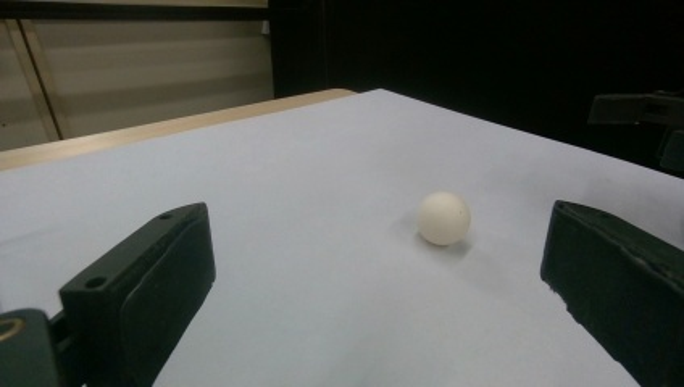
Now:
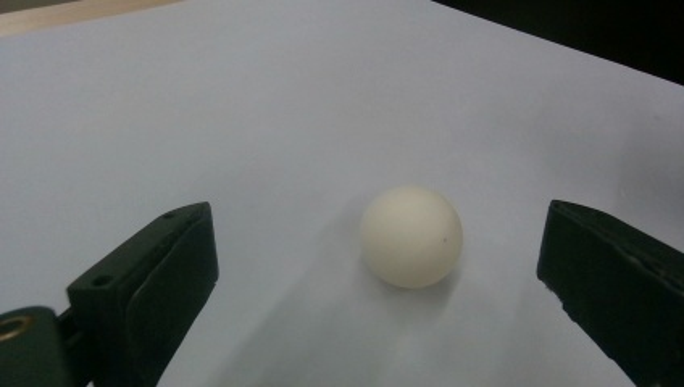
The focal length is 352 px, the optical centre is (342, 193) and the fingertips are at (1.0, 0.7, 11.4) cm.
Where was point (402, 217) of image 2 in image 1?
[437, 202]
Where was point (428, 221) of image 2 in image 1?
[451, 204]
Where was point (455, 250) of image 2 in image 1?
[467, 220]
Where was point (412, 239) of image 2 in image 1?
[442, 212]
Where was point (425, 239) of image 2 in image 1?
[449, 212]
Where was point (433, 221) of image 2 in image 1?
[454, 203]
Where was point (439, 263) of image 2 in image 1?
[457, 228]
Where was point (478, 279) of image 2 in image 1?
[484, 249]
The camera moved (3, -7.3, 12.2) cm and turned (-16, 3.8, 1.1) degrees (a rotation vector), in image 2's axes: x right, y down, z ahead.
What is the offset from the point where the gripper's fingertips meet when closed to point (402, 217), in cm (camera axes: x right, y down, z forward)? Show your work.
Same point in image 1: (437, 202)
Lens distortion: small
Without the rotation = (437, 202) rotated by (16, -3.8, -1.1) degrees = (414, 101)
Shift in y = 101 - 217 = -116 px
Pixels from centre = 101 - 193 = -92 px
Depth = (focal length · move down - pixels from centre · move ahead) / shift = (352 · (-7.3) - (-92) · 12.2) / (-116) = (-2569.6 - (-1122.4)) / (-116) = -1447.2 / (-116) = 12.5 cm
Right of the camera = (x - centre x) · depth / focal length = (402 - 342) · 12.5 / 352 = 2.1 cm
Down from the camera = (y - centre y) · depth / focal length = (217 - 193) · 12.5 / 352 = 0.9 cm
From the fingertips = (right, down, depth) - fingertips = (2.1, 0.9, 12.5) - (1.0, 0.7, 11.4) = (1.1, 0.2, 1.1) cm
Would closing now pinch that exact spot? maybe
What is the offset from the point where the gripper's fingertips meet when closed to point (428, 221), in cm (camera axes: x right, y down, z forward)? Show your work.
Same point in image 1: (451, 204)
Lens distortion: small
Without the rotation = (451, 204) rotated by (16, -3.8, -1.1) degrees = (428, 103)
Shift in y = 103 - 221 = -118 px
Pixels from centre = 103 - 193 = -90 px
Depth = (focal length · move down - pixels from centre · move ahead) / shift = (352 · (-7.3) - (-90) · 12.2) / (-118) = (-2569.6 - (-1098)) / (-118) = -1471.6 / (-118) = 12.5 cm
Right of the camera = (x - centre x) · depth / focal length = (428 - 342) · 12.5 / 352 = 3.1 cm
Down from the camera = (y - centre y) · depth / focal length = (221 - 193) · 12.5 / 352 = 1.0 cm
From the fingertips = (right, down, depth) - fingertips = (3.1, 1.0, 12.5) - (1.0, 0.7, 11.4) = (2.1, 0.3, 1.1) cm
Would closing now pinch that exact spot? maybe
